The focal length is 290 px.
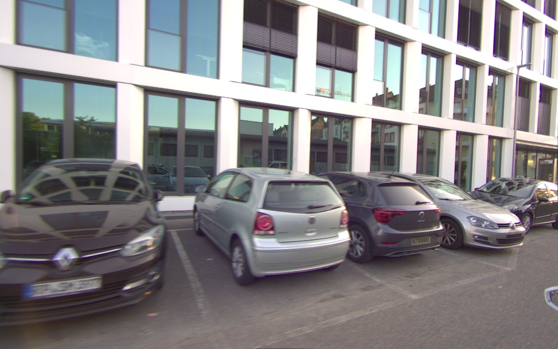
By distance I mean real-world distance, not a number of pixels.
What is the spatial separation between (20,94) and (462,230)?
10307 mm

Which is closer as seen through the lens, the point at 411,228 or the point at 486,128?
the point at 411,228

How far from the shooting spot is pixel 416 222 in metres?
4.71

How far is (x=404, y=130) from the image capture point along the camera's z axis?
40.7 feet

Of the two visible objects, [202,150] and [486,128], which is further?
[202,150]

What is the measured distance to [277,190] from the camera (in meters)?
4.04

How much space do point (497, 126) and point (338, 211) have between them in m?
16.2

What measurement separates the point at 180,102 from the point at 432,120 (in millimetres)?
10909

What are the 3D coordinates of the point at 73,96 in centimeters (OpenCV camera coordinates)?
(-514, -192, 710)

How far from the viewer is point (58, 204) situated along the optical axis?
10.6 feet

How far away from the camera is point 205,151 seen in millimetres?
25200

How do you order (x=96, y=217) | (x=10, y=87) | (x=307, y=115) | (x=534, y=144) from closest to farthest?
(x=96, y=217), (x=10, y=87), (x=307, y=115), (x=534, y=144)

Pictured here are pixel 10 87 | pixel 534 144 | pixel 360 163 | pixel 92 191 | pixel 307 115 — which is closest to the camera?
pixel 92 191

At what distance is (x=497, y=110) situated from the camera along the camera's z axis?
16.3m

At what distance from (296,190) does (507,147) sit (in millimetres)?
17242

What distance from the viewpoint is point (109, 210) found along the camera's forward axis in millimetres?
3289

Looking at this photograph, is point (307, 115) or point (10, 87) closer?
point (10, 87)

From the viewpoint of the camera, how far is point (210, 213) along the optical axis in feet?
15.4

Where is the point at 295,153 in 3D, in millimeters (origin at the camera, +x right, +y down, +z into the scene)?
(484, -764, 9906)

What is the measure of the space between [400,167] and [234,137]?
7.60 m

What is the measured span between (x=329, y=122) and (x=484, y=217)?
20.3 ft

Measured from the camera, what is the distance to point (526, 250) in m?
6.06

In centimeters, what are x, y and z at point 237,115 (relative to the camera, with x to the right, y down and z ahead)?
(-142, -190, 921)
